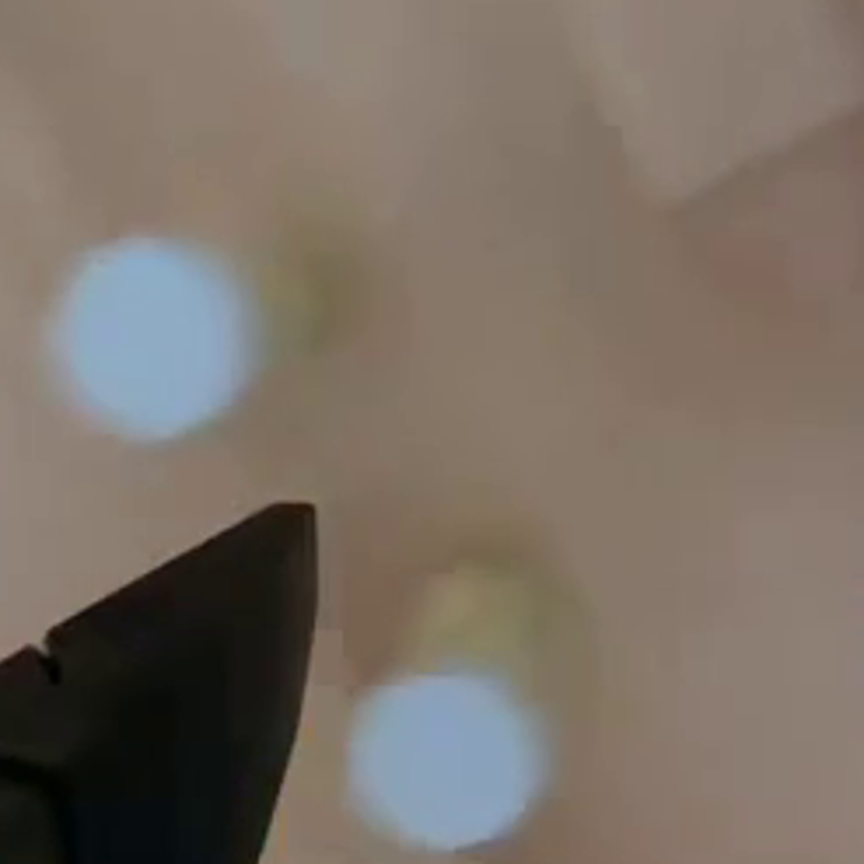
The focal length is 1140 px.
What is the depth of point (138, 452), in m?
0.209
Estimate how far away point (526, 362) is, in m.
0.204
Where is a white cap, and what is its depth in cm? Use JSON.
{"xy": [452, 736], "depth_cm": 15.0}
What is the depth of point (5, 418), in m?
0.209
